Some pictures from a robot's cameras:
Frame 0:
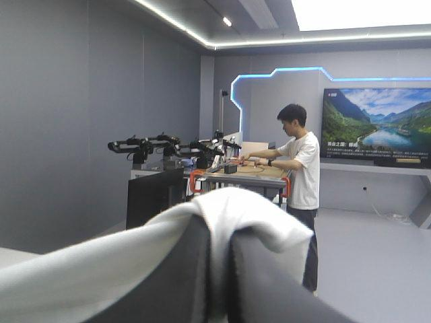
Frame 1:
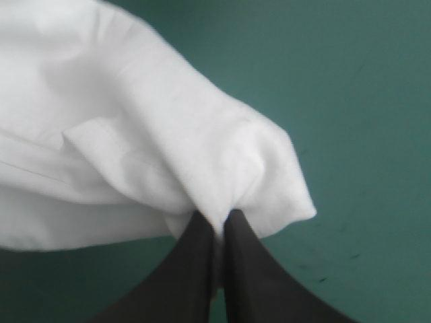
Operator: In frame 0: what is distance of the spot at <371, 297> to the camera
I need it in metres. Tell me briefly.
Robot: Roughly 2.69 m.
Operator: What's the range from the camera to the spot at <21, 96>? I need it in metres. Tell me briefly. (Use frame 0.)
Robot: The depth is 2.46 m.
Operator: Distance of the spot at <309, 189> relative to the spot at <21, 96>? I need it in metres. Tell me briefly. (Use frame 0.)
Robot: Close to 2.22 m.
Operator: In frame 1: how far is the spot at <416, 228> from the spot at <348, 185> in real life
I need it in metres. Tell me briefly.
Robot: The distance is about 0.07 m.
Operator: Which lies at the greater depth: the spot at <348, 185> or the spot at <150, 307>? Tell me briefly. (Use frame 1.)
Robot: The farther one is the spot at <348, 185>.
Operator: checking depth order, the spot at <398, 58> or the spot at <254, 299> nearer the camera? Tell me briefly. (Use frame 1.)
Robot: That would be the spot at <254, 299>.
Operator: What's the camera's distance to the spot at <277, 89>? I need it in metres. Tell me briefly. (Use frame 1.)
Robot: Somewhere near 0.28 m.
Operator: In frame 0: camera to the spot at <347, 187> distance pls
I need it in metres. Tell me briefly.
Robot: I'd estimate 4.92 m.
